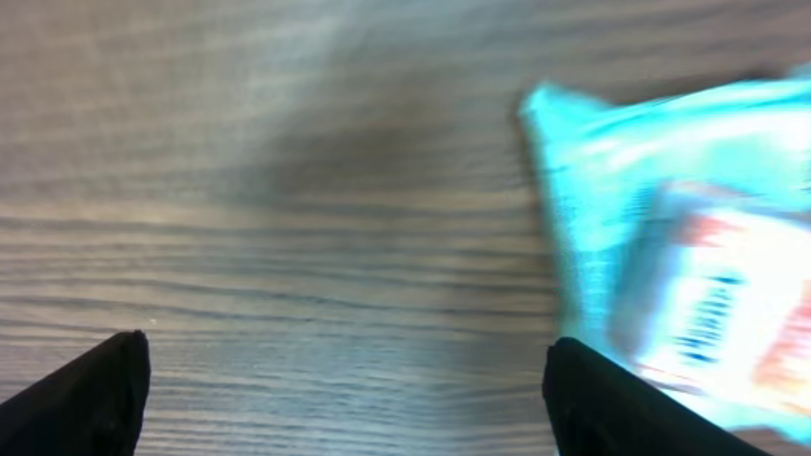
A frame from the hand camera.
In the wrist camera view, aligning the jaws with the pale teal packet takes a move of 0.103 m to the right and 0.027 m up.
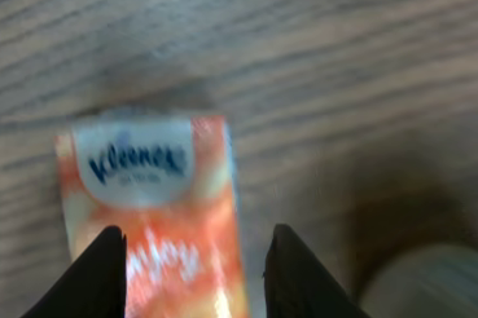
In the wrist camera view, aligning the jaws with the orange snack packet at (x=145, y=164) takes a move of 0.013 m to the left and 0.000 m up.
